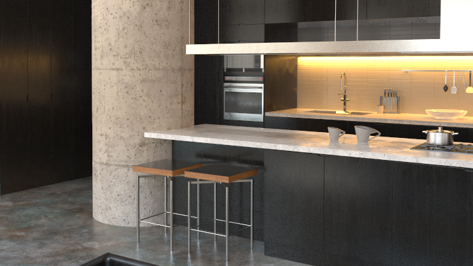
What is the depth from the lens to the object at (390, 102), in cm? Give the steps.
Edges: (389, 88), (389, 112)
Physical size parallel to the image plane ~ 32.7 cm
Size in pixels = 112 - 88 = 24 px
Focal length ~ 580 px
Distance = focal length * physical size / size in pixels = 580 * 32.7 / 24 = 790.2 cm
